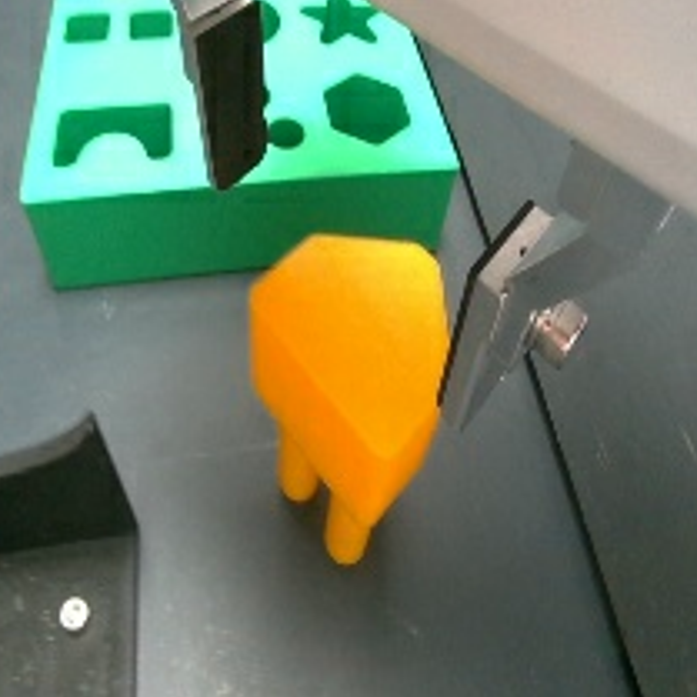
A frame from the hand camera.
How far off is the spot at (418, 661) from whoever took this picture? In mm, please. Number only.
221

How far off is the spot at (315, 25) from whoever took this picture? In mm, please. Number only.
344

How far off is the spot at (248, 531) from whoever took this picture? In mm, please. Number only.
237

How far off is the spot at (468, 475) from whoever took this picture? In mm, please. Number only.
264

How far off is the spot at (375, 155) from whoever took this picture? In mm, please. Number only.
289

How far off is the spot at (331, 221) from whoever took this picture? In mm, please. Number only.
298

